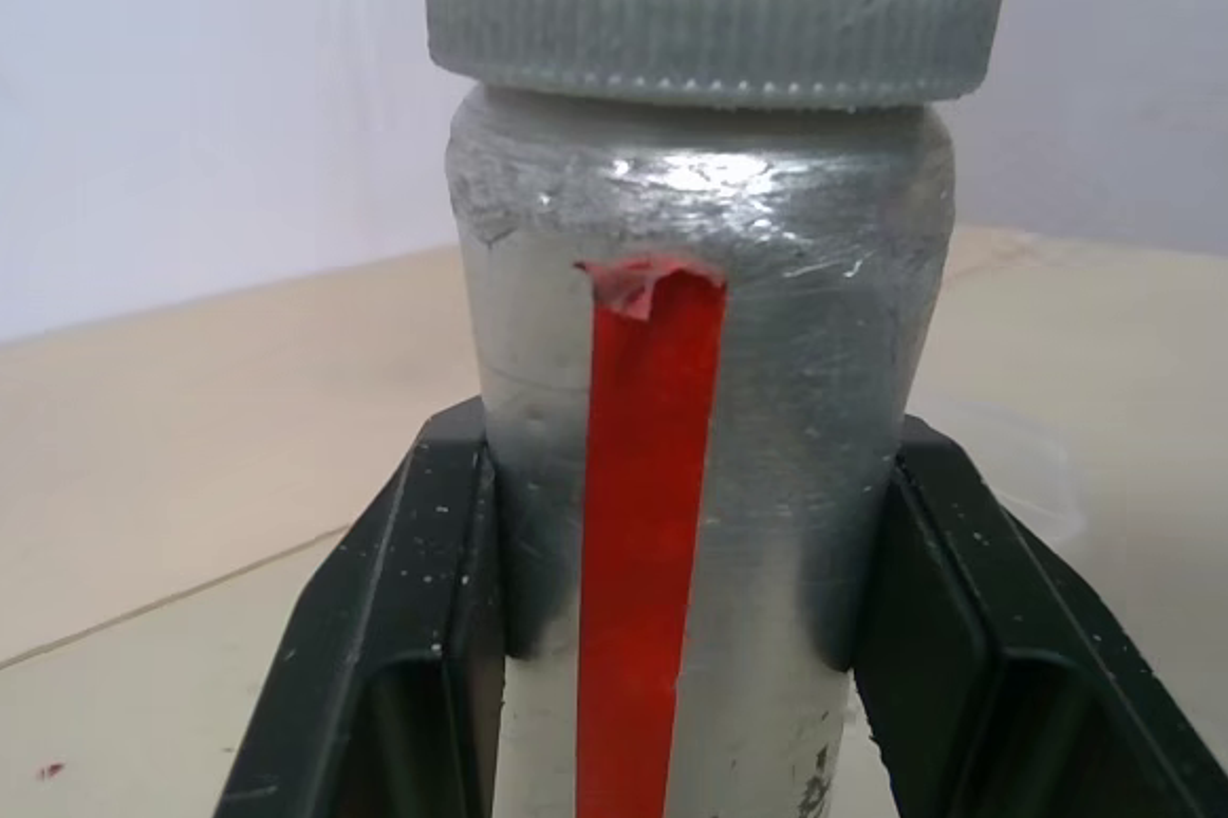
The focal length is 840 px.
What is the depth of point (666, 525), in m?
0.065
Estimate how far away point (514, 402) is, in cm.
7.1
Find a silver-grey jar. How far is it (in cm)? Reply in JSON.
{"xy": [819, 210], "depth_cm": 5.9}
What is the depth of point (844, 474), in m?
0.068
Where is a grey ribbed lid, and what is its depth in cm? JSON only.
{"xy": [700, 28], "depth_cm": 5.5}
